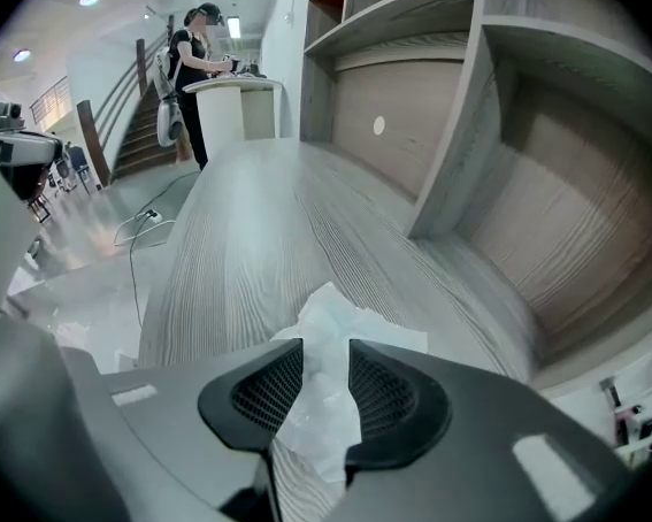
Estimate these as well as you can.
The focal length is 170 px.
### What depth would a depth sensor at the camera report for the tissue near (324, 352) (cm)? Roughly is fine. Reply in plain English.
I'd estimate 13cm.

### depth from camera for the spot at pixel (383, 162)
(Unit: cm) Roughly is fine. Reply in plain English.
I'd say 40cm.

### For the spot at pixel (273, 324) and the spot at pixel (324, 259), which is farther from the camera? Reply in plain English.
Looks like the spot at pixel (324, 259).

### Check if the spot at pixel (346, 381) is closer to camera than the spot at pixel (290, 179). Answer yes or no.
yes

### If you measured from the camera, how much farther would the spot at pixel (321, 184) be than the spot at pixel (278, 196) (cm)? Roughly is fine. Reply in plain English.
Something like 5cm.

### Any idea how far the spot at pixel (346, 381) is from the spot at pixel (278, 196) (cm)? Roughly is fine. Reply in plain English.
Estimated: 27cm.

